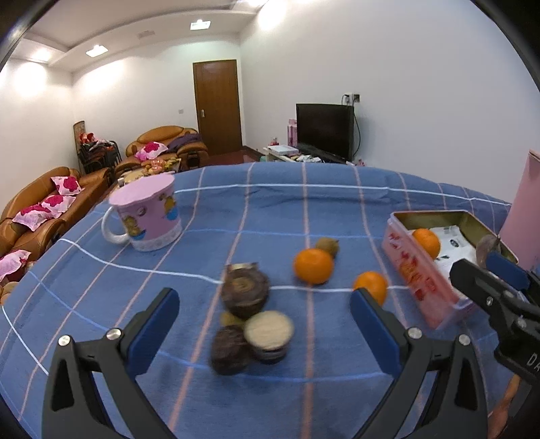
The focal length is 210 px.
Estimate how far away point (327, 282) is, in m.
0.20
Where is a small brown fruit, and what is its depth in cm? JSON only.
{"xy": [327, 244], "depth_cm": 22.2}
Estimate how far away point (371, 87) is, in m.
1.10
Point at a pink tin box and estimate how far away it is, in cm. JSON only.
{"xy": [419, 270], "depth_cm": 16.5}
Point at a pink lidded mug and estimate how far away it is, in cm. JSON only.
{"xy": [148, 216], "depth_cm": 23.2}
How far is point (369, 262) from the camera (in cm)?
22.0
